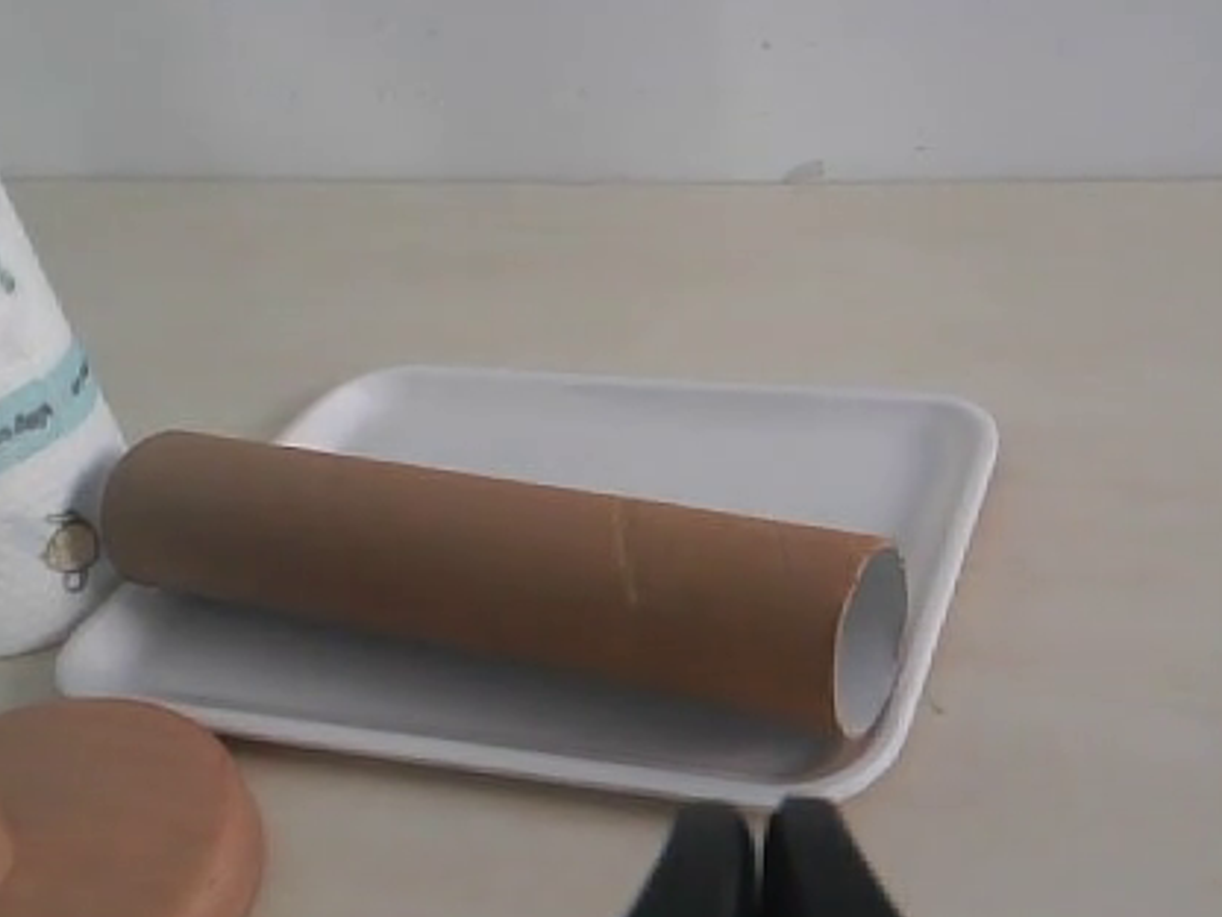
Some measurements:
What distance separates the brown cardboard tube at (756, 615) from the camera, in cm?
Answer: 35.6 cm.
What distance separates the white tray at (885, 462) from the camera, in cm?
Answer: 49.5 cm.
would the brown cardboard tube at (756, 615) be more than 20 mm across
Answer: Yes.
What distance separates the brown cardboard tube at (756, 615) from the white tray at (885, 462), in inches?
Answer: 5.9 in.
